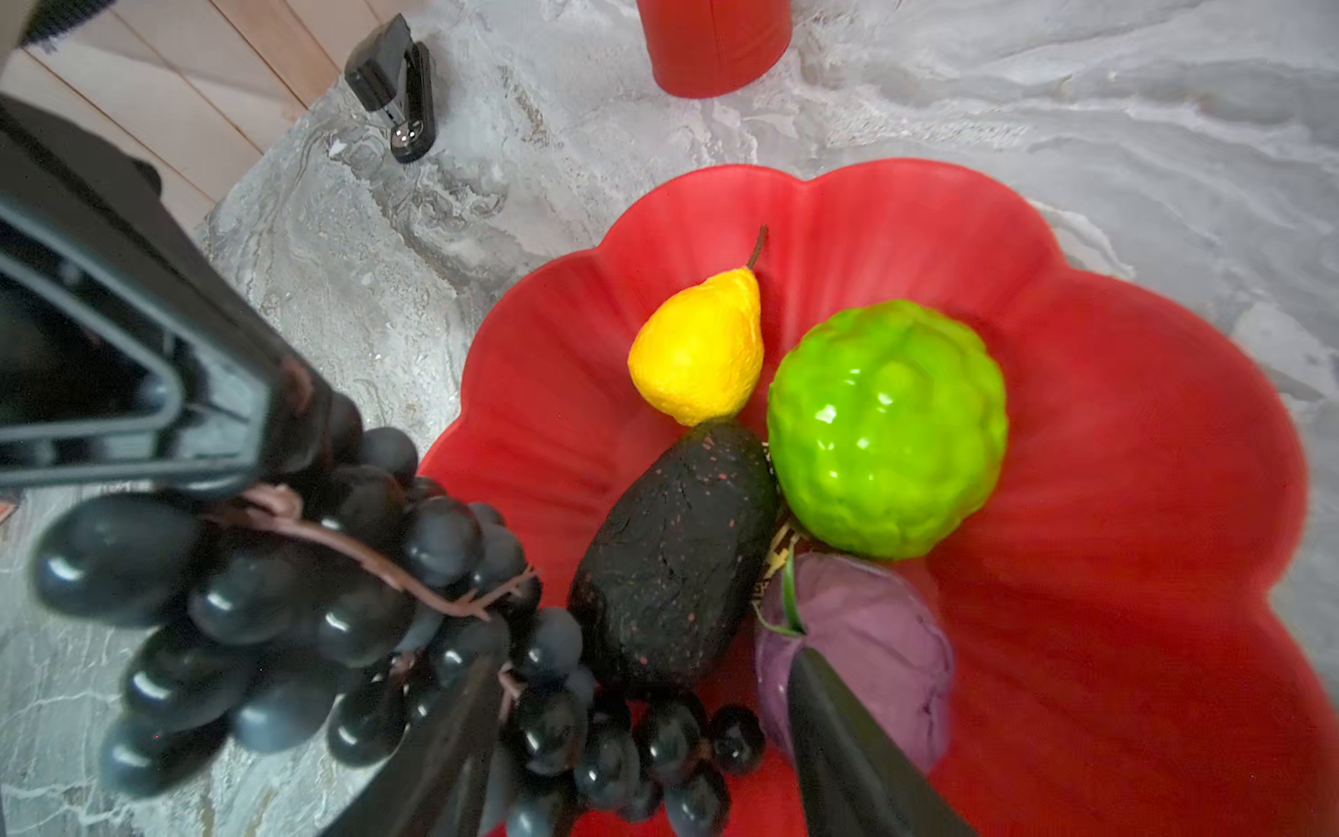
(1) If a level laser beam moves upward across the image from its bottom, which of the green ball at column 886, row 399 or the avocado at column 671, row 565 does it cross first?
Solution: The avocado
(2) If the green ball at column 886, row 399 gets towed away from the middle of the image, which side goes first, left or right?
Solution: Right
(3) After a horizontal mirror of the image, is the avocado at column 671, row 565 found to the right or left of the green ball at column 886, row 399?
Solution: Right
